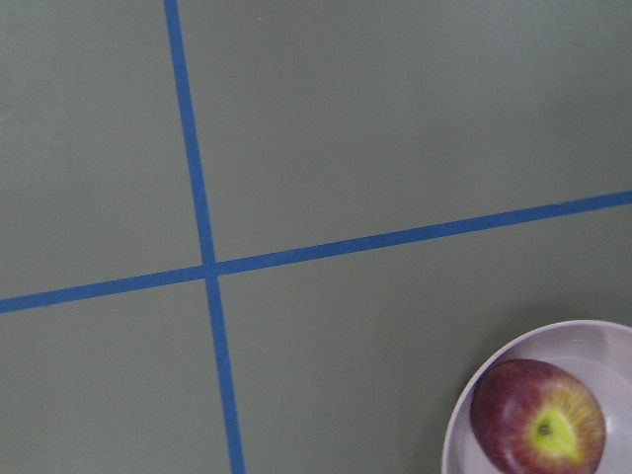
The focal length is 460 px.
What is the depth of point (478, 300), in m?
0.35
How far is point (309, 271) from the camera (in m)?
0.35
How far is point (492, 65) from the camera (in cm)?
36.1
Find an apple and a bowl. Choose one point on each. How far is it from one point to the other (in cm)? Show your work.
Apple: at (536, 419), depth ≈ 30.1 cm
Bowl: at (591, 350), depth ≈ 32.9 cm
Offset in the image plane ≈ 6.5 cm
Depth offset = 32.9 - 30.1 = 2.8 cm
Distance = √(offset in the image plane² + depth offset²) = √(6.5² + 2.8²) = 7.1 cm
